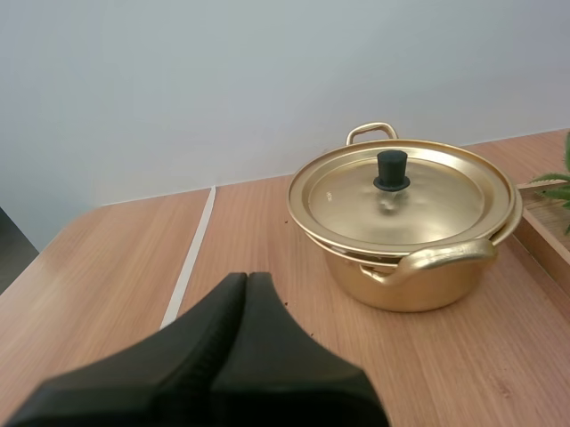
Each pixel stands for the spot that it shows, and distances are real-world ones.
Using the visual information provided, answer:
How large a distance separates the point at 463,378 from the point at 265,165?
0.352 m

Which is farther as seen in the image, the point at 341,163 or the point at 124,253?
the point at 124,253

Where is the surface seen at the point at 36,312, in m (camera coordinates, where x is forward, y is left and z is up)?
(0.342, 0.255, -0.100)

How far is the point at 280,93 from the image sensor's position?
1.412 feet

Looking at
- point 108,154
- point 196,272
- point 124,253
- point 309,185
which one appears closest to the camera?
point 309,185

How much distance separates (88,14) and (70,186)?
0.240 metres

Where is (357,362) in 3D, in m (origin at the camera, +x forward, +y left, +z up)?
(0.237, -0.046, -0.104)

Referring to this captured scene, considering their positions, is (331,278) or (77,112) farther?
(77,112)

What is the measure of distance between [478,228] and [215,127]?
343 millimetres

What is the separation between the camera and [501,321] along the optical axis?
0.241 meters

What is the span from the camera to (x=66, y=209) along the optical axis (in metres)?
0.525

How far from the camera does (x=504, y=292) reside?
0.261 meters

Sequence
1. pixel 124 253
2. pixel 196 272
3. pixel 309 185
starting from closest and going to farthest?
1. pixel 309 185
2. pixel 196 272
3. pixel 124 253

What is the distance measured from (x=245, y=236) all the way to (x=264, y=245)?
0.108 feet

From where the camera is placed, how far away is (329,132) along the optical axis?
1.509 feet

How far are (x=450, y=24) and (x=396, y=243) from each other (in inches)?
11.98

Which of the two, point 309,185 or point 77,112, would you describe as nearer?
point 309,185

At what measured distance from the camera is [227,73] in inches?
16.37

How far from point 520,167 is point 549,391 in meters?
0.279

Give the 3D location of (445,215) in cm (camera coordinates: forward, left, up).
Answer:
(23.9, -10.7, -0.2)

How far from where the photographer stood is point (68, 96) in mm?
428

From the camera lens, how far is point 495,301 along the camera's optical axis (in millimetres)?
256

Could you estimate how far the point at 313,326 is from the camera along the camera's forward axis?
0.269 metres
